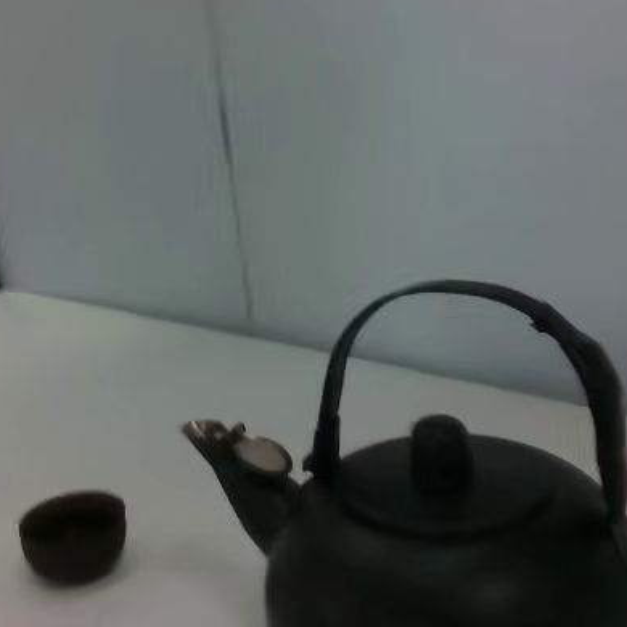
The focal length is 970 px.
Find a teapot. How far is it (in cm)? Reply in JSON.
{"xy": [467, 547], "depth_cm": 31.4}
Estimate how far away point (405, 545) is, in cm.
32.0
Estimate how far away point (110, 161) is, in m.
0.920
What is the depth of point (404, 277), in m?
0.704
